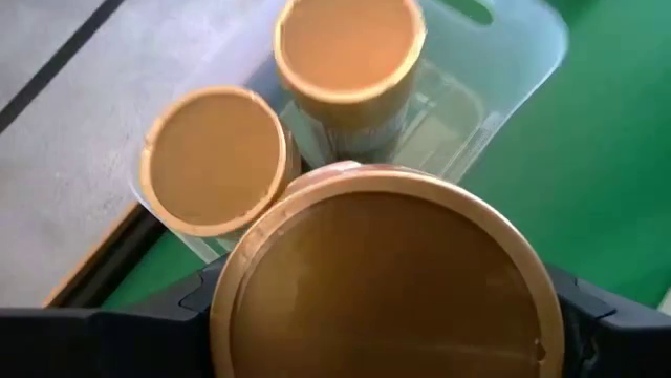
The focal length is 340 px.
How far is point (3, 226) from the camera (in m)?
1.164
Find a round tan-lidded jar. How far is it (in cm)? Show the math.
Pixel: (220, 161)
Endpoints: (155, 211), (273, 111)
Size in pixels = sqrt((273 - 155)**2 + (211 - 111)**2) = 155 px
Real size ~ 5.5 cm
Depth = focal length * real size / size in pixels = 340 * 5.5 / 155 = 12.1 cm
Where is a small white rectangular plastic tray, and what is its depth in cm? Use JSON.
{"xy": [488, 62], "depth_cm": 20.8}
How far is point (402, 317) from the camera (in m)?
0.066
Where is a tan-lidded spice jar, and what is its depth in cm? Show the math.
Pixel: (348, 41)
Endpoints: (282, 80), (413, 80)
Size in pixels = 413 - 282 = 131 px
Real size ~ 4.9 cm
Depth = focal length * real size / size in pixels = 340 * 4.9 / 131 = 12.7 cm
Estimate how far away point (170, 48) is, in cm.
124.9
